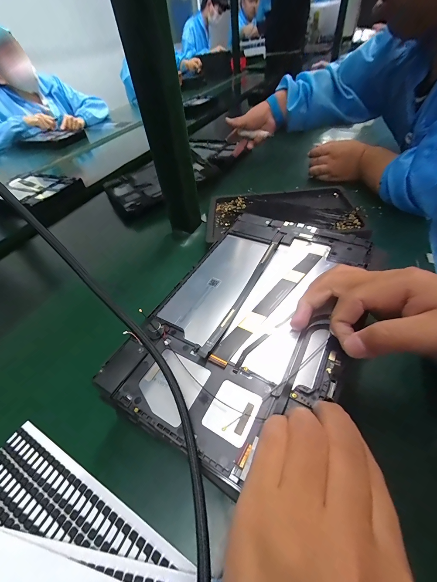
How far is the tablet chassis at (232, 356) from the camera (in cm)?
20.6
